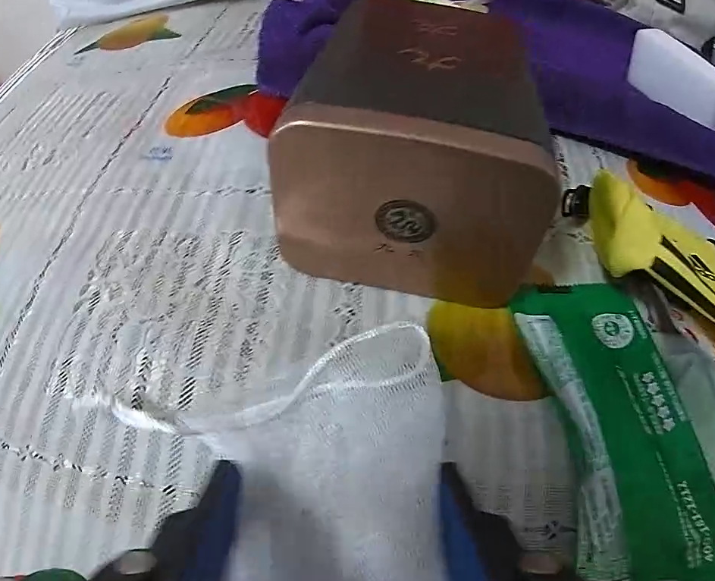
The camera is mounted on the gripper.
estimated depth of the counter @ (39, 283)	15.6cm
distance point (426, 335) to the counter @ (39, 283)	15.1cm
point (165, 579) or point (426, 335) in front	point (165, 579)
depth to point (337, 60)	13.7cm
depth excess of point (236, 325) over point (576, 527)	3.5cm
